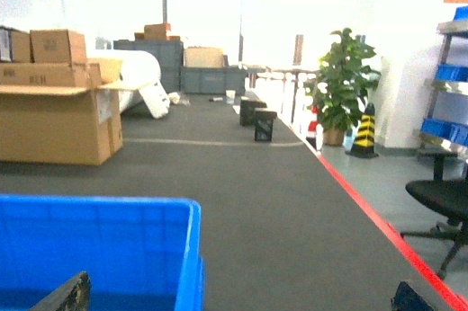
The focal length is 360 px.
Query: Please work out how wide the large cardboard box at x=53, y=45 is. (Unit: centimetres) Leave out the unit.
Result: 9.3
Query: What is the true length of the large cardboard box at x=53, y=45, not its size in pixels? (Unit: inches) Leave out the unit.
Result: 6.5
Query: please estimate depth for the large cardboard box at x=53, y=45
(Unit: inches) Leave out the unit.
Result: 43.2
